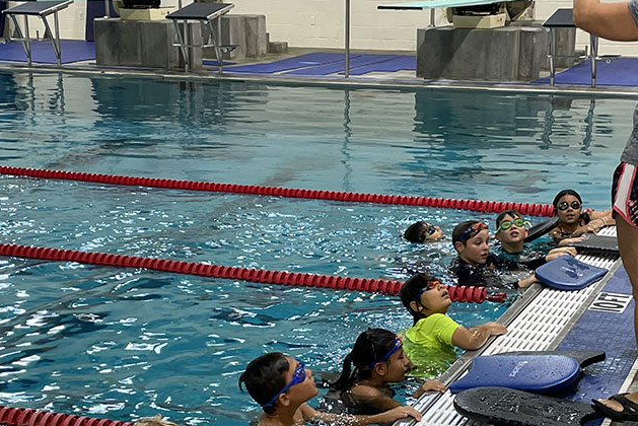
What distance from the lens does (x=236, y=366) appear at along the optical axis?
14.7ft

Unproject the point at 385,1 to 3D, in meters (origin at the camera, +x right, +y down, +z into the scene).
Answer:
(1.21, -3.82, 17.30)

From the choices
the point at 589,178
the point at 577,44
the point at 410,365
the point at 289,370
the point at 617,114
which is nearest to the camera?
the point at 289,370

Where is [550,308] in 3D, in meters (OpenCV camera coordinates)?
(1.09, 0.45, 4.52)

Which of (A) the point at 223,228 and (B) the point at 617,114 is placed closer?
(A) the point at 223,228

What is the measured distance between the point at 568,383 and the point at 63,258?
3.63 m

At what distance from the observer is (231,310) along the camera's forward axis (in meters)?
5.16

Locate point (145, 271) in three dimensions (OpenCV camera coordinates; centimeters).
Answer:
(-104, 35, 579)

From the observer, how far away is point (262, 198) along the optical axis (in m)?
7.49

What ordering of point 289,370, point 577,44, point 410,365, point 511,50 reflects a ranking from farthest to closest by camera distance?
point 577,44
point 511,50
point 410,365
point 289,370

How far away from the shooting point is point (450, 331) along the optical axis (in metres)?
4.13

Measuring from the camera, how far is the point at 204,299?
533 centimetres

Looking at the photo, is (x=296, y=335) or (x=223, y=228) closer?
(x=296, y=335)

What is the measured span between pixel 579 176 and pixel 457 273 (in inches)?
120

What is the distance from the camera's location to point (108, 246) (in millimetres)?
6268

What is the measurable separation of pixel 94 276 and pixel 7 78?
9.75 meters

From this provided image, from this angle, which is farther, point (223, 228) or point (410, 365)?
point (223, 228)

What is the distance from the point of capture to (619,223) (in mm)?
2937

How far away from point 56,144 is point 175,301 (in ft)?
15.9

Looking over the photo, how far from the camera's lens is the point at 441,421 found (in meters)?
3.30

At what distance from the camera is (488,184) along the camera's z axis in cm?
785

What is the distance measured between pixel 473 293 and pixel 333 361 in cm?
106

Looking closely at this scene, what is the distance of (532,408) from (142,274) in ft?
10.1
